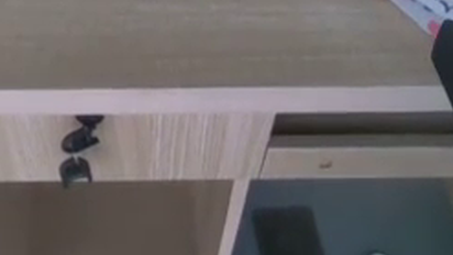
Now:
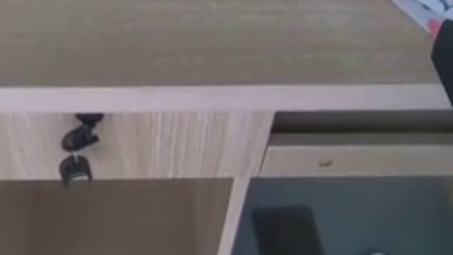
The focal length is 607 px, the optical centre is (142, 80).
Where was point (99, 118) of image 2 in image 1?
[100, 120]
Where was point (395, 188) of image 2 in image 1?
[395, 188]
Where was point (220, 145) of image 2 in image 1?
[221, 147]
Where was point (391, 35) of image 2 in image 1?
[392, 37]
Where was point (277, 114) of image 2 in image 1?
[278, 116]
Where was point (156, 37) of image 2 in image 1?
[156, 39]
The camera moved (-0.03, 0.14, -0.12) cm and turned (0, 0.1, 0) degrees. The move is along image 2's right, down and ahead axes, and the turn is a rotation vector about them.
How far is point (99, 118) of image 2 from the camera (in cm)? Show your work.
Match in image 1: (100, 120)
Lens distortion: small
Corrected for the turn = (100, 120) rotated by (0, -0.1, 0) degrees = (99, 120)
Parallax in y = 120 − 118 = 2 px, too small to triangulate
Depth ≈ 46.1 cm
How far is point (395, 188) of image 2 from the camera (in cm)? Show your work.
Match in image 1: (395, 188)
Lens distortion: small
Corrected for the turn = (395, 188) rotated by (0, -0.1, 0) degrees = (394, 188)
Parallax in x = 394 − 395 = -1 px, too small to triangulate
Depth ≈ 122.2 cm
